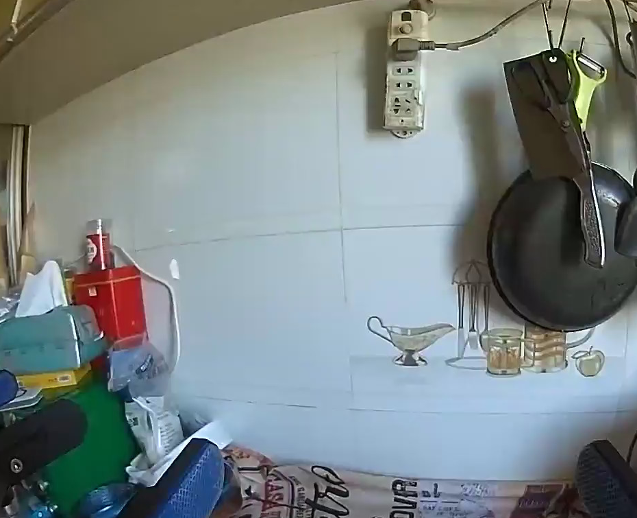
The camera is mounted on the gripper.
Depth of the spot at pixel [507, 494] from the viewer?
0.548 m
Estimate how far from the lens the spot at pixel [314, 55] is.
0.651 m
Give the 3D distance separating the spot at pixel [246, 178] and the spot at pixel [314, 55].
0.233 m
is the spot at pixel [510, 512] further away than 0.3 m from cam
yes
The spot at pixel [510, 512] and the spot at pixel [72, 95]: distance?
1.252 m
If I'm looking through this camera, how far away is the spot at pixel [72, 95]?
0.833 m
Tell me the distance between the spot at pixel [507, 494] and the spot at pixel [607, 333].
0.305 m
